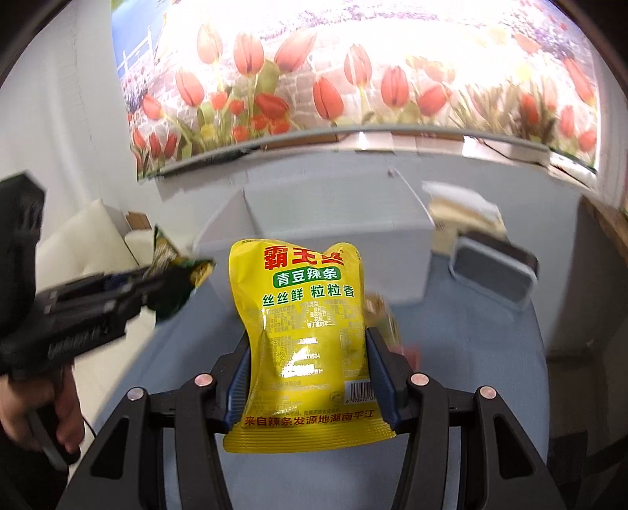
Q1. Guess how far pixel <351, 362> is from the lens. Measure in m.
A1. 0.10 m

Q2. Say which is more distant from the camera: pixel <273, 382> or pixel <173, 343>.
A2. pixel <173, 343>

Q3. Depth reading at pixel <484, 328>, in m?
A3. 0.24 m

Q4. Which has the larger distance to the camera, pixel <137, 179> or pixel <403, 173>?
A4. pixel <137, 179>

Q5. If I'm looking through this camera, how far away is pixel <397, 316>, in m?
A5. 0.29 m

